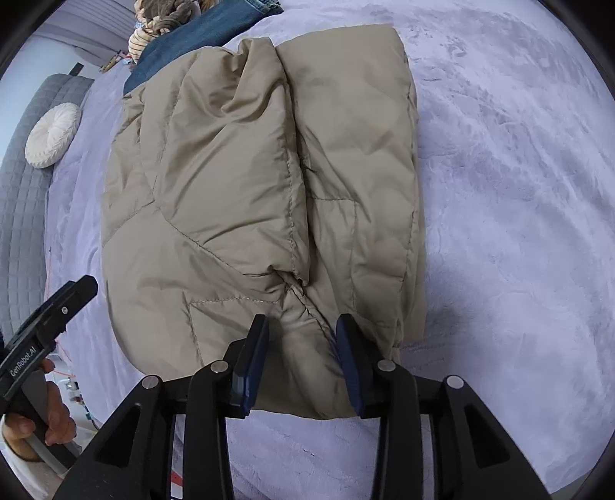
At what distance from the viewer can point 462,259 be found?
0.408 ft

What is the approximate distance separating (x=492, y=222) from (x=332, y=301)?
0.400 feet

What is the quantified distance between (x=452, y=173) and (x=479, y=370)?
0.134 m

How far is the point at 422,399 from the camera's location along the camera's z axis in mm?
64

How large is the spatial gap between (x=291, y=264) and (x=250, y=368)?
0.055 metres

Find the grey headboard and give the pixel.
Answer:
[23,200]

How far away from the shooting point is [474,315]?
112 mm

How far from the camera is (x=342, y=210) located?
0.111 meters

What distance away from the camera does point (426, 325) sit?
4.95 inches

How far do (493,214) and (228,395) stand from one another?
18.2cm

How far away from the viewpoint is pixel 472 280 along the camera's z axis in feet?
0.388

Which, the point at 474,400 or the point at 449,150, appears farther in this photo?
the point at 449,150

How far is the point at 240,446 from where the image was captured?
199 millimetres

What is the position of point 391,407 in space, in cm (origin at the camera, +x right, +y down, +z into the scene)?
(2.7, 4.4, 5.7)

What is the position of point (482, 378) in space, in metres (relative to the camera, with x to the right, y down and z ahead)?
(0.116, 0.075, 0.102)

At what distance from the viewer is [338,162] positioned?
10.6 cm

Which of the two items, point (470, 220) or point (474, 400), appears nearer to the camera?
point (474, 400)
